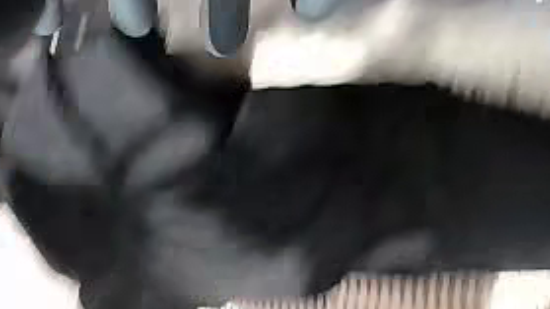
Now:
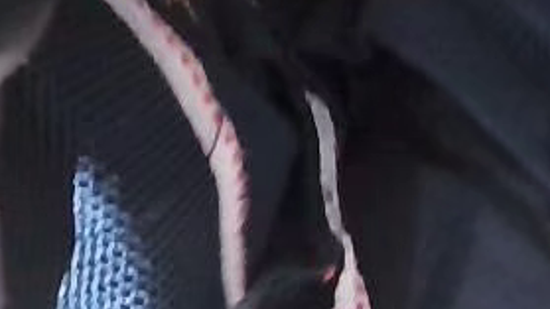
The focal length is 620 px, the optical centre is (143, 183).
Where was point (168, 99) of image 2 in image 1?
moved
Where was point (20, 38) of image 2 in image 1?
on the gripper
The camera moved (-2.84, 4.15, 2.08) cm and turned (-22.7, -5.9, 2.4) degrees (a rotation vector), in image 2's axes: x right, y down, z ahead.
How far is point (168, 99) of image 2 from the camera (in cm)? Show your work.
Same point in image 1: it moved, so can't triangulate
Depth by eye ≈ 7.6 cm
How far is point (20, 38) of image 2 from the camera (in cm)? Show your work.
Same point in image 1: it moves with the camera, so can't triangulate
Depth by eye ≈ 6.4 cm
